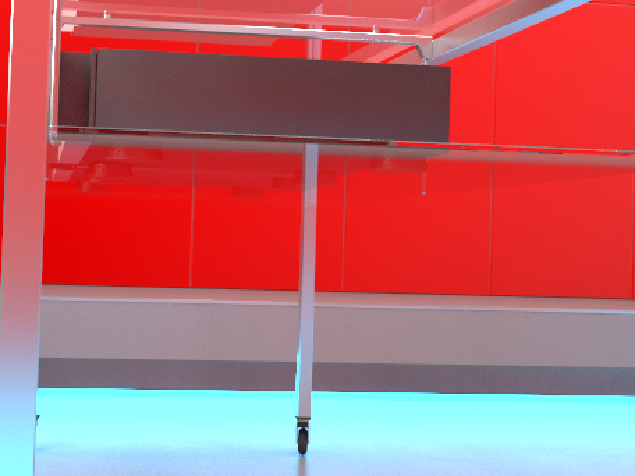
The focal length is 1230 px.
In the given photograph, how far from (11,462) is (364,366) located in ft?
8.91

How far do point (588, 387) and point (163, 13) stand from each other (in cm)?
239

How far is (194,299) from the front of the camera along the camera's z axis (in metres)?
3.14

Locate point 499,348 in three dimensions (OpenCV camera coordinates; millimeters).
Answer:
(475, 290, 3321)

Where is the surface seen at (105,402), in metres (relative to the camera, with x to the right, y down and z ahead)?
(-0.52, 0.40, 3.00)

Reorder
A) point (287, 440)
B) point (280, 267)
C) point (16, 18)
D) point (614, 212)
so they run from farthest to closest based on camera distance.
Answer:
point (614, 212)
point (280, 267)
point (287, 440)
point (16, 18)

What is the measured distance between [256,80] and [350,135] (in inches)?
3.9

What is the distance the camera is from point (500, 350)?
3.32 meters

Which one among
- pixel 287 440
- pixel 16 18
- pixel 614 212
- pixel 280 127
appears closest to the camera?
pixel 16 18

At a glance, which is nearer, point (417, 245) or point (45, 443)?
point (45, 443)

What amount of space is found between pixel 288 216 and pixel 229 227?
0.66 feet

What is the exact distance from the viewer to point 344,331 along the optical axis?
323 centimetres

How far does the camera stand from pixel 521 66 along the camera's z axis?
4187 millimetres

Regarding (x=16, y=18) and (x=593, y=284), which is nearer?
(x=16, y=18)

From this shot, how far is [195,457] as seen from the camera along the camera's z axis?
7.57ft

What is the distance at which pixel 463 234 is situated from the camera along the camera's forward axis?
4144mm

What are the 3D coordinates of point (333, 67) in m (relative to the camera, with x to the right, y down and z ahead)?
(0.01, -0.16, 1.13)

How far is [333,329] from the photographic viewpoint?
10.6ft

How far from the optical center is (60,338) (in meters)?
3.06

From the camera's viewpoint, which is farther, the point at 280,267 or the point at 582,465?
the point at 280,267

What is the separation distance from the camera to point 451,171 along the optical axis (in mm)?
1165

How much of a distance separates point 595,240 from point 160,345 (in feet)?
5.78

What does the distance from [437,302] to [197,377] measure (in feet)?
2.35
